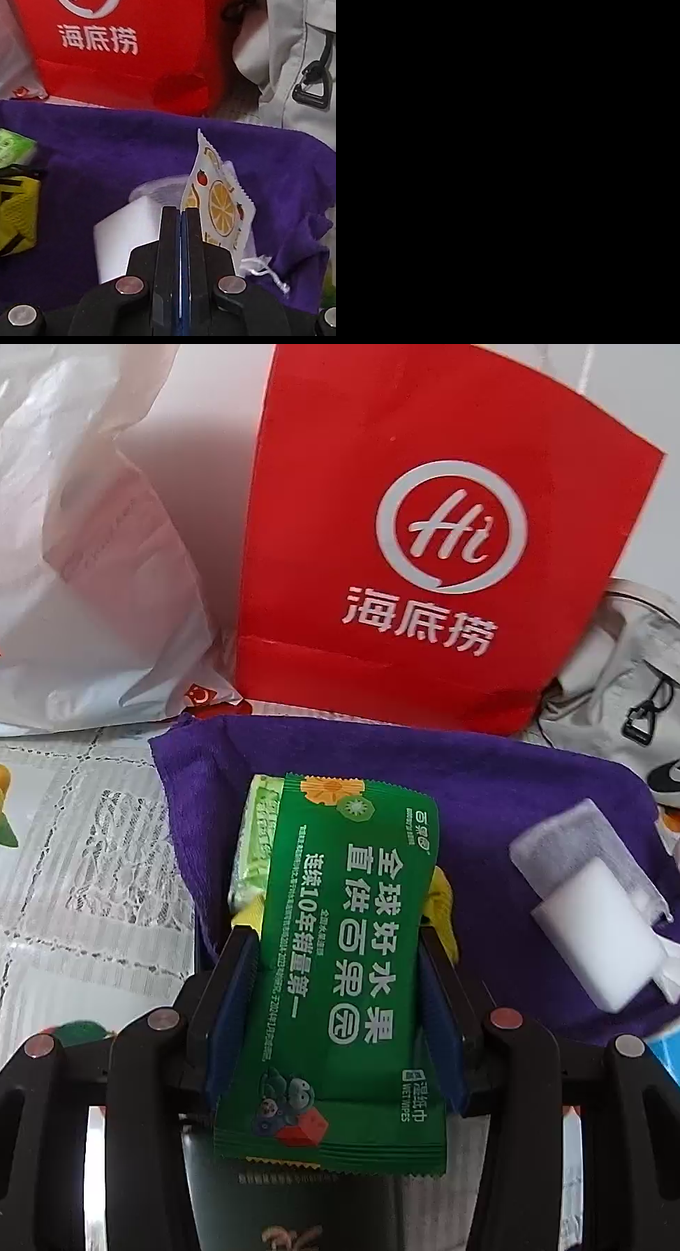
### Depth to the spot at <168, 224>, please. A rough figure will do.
11 centimeters.

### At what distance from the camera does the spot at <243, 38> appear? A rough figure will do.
30 centimeters.

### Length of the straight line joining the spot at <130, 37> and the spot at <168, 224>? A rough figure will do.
23 centimeters.

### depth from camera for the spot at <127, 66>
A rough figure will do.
32 centimeters.

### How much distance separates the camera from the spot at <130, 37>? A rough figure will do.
30 centimeters.

